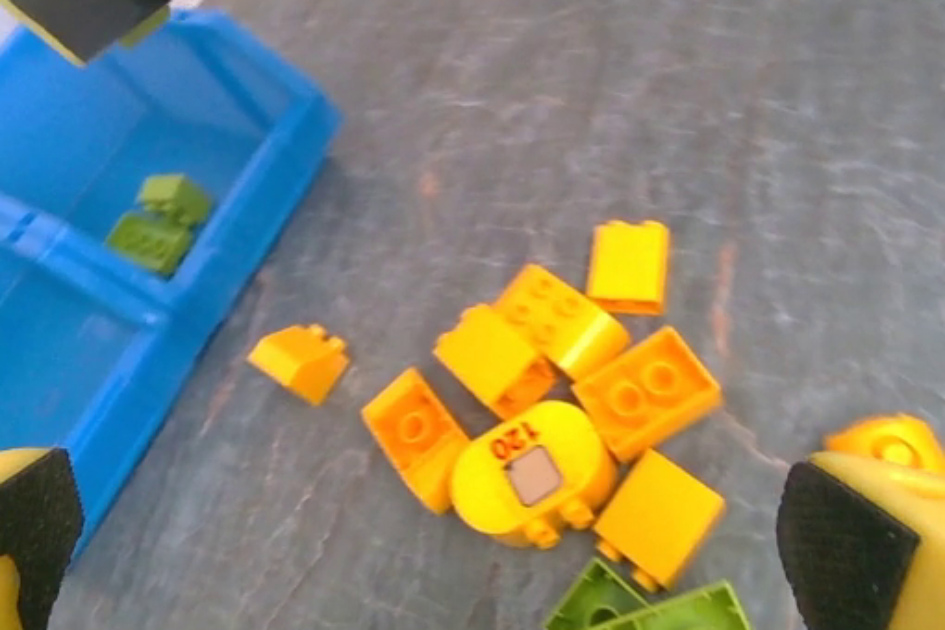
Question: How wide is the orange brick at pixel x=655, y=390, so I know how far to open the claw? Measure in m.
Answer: 0.048 m

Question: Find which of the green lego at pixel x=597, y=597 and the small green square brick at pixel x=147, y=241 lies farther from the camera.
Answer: the small green square brick

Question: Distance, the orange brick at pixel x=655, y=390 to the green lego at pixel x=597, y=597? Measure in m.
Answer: 0.080 m

